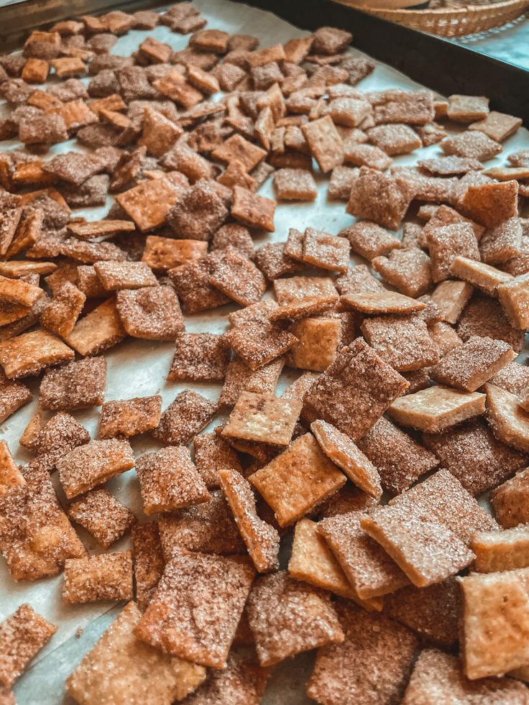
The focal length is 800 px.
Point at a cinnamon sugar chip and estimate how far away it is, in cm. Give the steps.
Pixel: (181, 608)
Opposite edges: (165, 651), (233, 558)
Apparent size = √((233 − 165)² + (651 − 558)²) = 115 px
Physical size ≈ 2.5 cm
Distance from the camera = focal length × physical size ÷ apparent size = 800 × 2.5 ÷ 115 = 17.4 cm
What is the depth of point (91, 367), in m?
0.226
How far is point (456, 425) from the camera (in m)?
0.210
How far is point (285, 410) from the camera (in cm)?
20.6
